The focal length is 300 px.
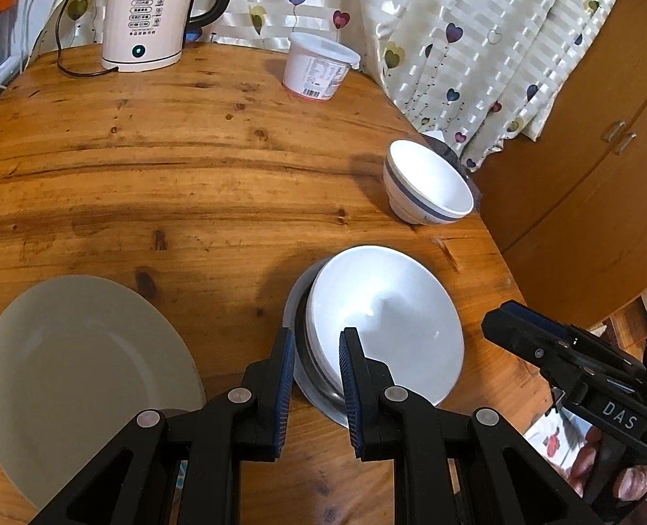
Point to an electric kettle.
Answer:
(154, 6)

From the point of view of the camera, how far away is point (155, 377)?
137 millimetres

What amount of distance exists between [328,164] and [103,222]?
25.1 cm

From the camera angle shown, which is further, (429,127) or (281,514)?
(429,127)

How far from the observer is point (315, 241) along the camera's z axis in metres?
0.269

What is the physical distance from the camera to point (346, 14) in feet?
1.721

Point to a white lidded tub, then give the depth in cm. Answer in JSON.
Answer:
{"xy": [318, 64], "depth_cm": 37.2}

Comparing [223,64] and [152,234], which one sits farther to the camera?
[223,64]

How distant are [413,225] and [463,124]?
2.564ft

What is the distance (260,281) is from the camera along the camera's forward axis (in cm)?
22.7

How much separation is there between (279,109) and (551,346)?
408 mm

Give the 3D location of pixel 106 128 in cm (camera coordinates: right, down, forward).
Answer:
(-24.0, -14.9, 24.5)

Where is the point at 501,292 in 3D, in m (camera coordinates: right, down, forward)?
(0.233, 0.040, 0.344)

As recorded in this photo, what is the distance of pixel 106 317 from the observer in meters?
0.138

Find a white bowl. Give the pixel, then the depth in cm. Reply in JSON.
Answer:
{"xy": [384, 324], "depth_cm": 18.9}

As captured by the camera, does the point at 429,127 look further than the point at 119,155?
Yes

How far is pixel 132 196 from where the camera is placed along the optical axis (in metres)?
0.219

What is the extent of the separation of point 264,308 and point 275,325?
15mm

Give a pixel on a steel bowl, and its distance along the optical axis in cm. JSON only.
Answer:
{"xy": [316, 387], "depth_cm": 15.4}

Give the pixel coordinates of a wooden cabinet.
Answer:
[610,128]

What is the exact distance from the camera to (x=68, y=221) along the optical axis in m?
0.180

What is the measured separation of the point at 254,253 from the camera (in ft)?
0.779
